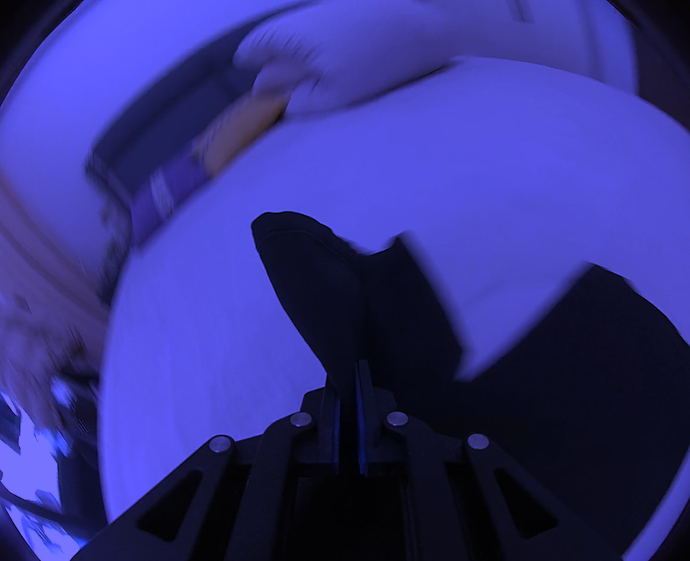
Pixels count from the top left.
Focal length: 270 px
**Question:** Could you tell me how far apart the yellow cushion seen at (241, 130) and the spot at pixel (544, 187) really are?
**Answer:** 105.2 cm

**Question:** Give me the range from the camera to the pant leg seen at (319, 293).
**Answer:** 14.6 cm

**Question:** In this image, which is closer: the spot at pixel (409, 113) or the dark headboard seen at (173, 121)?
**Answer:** the spot at pixel (409, 113)

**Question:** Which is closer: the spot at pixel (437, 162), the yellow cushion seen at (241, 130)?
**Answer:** the spot at pixel (437, 162)

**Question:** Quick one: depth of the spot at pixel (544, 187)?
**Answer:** 22.2 cm

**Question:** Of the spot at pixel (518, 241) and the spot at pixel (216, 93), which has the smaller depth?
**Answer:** the spot at pixel (518, 241)

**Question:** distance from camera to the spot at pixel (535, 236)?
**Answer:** 19.8 cm

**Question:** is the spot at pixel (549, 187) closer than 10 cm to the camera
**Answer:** no

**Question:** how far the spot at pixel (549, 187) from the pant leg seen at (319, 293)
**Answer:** 28.8 cm

